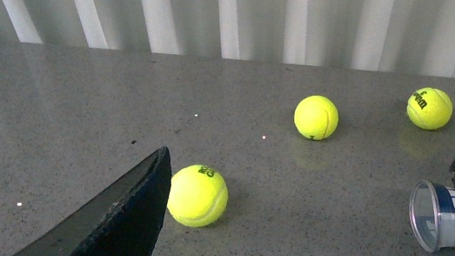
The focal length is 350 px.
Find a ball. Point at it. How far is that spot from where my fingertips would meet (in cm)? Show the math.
Where the fingertips would meet: at (308, 162), depth ≈ 10.2 cm
Ball: at (197, 198), depth ≈ 36.2 cm
Ahead = object depth − fingertip depth = 36.2 − 10.2 = 26.0 cm
Right of the fingertips ≈ -9.3 cm
Down from the fingertips ≈ 9.2 cm
Distance = √(ahead² + right² + down²) = √(26.0² + (-9.3)² + 9.2²) = 29.1 cm
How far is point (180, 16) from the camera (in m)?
0.711
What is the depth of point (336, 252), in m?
0.374
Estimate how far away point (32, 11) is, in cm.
73.1
